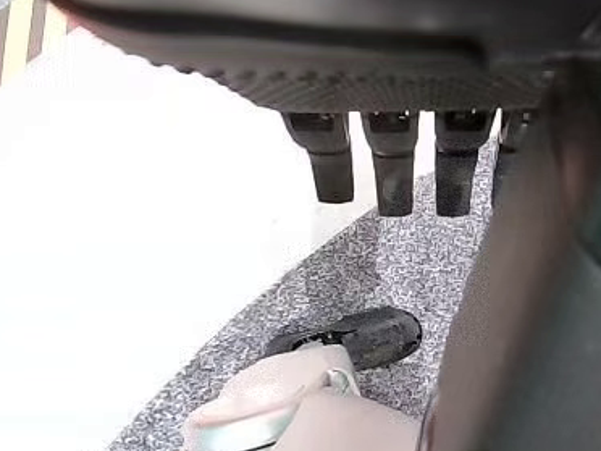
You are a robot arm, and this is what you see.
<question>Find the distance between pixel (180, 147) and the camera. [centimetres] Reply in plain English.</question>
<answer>Pixel (180, 147) lies at roughly 67.8 cm from the camera.</answer>
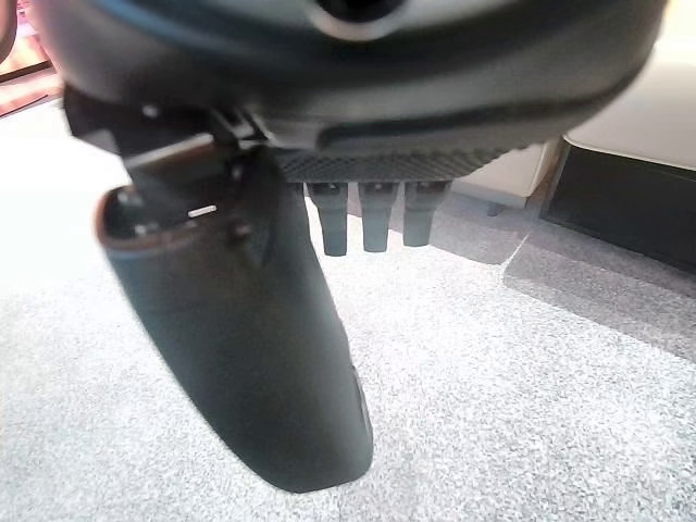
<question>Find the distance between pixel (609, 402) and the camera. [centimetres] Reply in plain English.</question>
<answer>Pixel (609, 402) lies at roughly 41.6 cm from the camera.</answer>
